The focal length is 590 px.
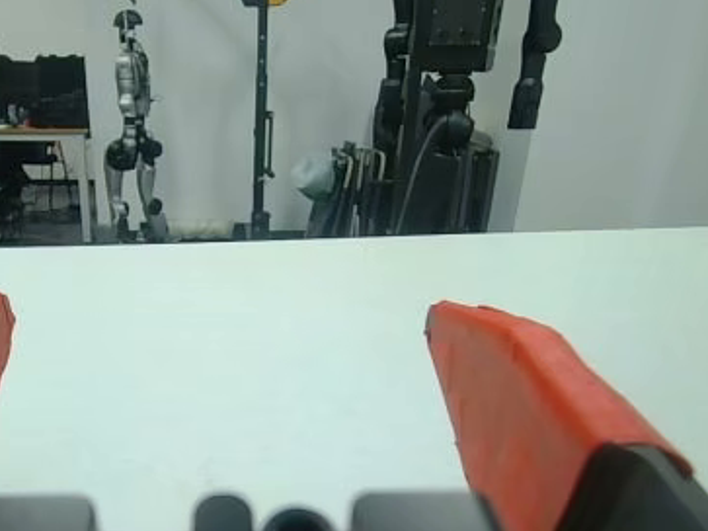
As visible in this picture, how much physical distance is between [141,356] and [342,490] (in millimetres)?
176

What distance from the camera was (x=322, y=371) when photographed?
35.6 cm

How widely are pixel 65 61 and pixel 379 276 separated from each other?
397.9cm

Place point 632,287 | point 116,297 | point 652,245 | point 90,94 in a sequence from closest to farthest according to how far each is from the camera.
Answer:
point 116,297 → point 632,287 → point 652,245 → point 90,94

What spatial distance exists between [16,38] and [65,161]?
34.16 inches

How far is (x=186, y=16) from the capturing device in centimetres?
387.5

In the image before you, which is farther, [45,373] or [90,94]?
[90,94]

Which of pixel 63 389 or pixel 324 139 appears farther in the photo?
pixel 324 139

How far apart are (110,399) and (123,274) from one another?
11.19 inches

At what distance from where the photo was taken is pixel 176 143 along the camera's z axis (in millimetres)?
4043

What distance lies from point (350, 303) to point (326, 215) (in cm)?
354.1

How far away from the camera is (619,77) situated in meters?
3.883

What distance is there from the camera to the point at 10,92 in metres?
3.762

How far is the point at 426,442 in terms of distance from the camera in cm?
28.6

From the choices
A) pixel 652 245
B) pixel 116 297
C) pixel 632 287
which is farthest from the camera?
pixel 652 245

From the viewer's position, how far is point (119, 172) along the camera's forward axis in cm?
395.8

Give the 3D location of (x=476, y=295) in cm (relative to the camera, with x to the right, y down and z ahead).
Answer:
(10.6, 2.9, 55.9)

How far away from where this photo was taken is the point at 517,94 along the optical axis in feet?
10.177

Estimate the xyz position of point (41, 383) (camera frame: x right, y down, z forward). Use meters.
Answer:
(-0.172, 0.063, 0.297)

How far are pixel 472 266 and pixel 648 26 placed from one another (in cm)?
369.4

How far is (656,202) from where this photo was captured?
161.23 inches

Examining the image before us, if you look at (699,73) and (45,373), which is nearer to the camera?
(45,373)

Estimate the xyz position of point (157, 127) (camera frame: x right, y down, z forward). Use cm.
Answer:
(-132.5, -94.0, 399.8)
